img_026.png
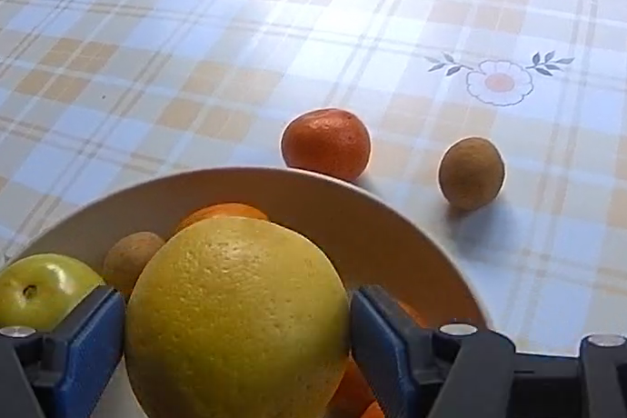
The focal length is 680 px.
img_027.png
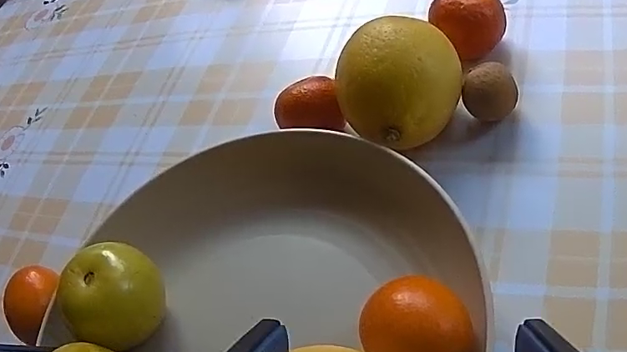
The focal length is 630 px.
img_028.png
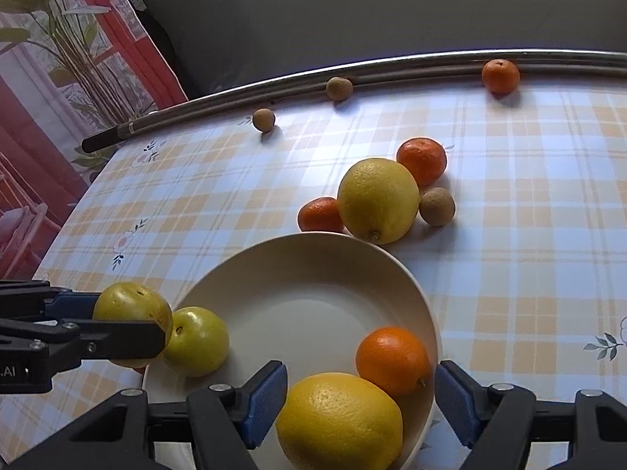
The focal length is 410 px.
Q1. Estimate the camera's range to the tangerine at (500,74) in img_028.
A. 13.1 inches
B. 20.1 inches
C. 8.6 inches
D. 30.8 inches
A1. A. 13.1 inches

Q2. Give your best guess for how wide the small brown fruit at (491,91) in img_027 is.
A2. 0.9 inches

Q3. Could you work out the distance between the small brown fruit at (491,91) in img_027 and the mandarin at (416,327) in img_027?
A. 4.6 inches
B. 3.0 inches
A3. A. 4.6 inches

